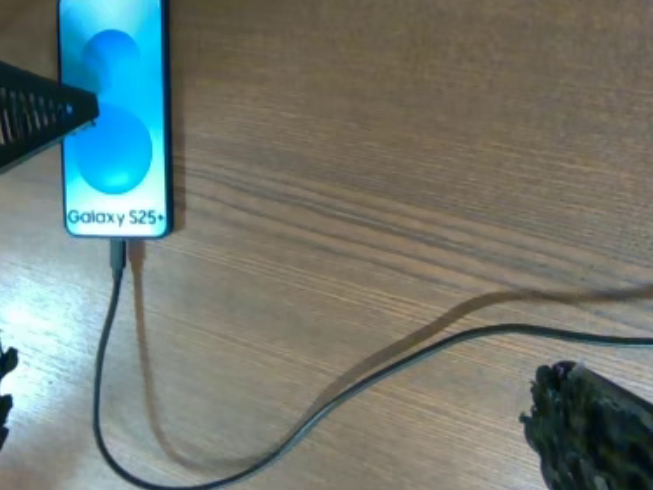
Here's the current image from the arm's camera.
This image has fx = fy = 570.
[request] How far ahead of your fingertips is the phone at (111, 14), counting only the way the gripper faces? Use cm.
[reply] 29.6
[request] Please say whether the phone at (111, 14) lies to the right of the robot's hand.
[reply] No.
